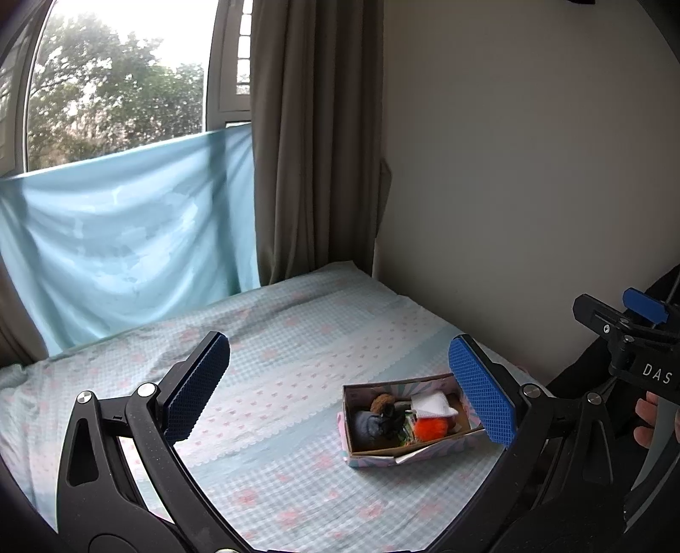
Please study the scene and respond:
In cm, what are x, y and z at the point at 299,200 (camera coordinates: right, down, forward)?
(-15.1, -23.1, 96.1)

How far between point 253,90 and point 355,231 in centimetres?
78.7

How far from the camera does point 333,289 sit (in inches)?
39.59

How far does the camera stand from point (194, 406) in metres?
0.07

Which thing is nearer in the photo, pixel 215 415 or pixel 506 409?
pixel 506 409

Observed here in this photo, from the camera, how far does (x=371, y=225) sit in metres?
1.20

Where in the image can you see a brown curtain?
(314, 149)

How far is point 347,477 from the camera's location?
1.354 ft

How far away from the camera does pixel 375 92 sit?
0.95 m

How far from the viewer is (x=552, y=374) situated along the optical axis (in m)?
0.64

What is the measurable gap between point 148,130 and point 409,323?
47.41 inches

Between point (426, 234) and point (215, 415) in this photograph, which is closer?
point (215, 415)

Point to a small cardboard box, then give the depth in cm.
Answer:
(369, 457), 39.4 cm

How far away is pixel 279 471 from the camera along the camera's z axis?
16.36 inches

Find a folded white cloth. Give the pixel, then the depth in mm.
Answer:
[433,404], 502 mm

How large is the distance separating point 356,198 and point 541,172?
0.80m

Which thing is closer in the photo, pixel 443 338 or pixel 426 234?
pixel 443 338

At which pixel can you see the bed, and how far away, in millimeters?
[276,340], 770 millimeters

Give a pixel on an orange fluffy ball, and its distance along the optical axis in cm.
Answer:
(430, 428), 43.7 cm

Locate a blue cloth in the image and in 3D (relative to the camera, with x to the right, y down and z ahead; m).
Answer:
[127,226], at (-0.817, -0.138, 0.756)

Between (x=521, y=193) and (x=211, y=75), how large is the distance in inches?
47.14

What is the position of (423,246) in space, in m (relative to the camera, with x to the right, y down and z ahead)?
(0.344, -0.065, 1.050)

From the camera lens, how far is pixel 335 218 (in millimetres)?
1186
